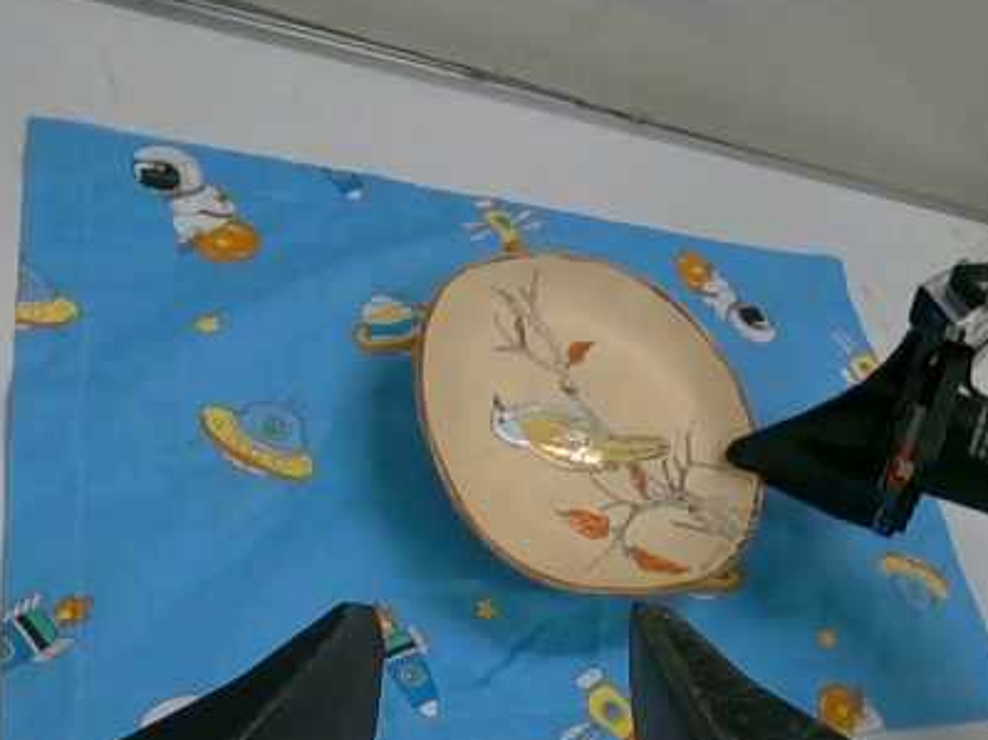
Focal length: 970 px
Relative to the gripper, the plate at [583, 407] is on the right.
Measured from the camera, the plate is 52.4 centimeters away.
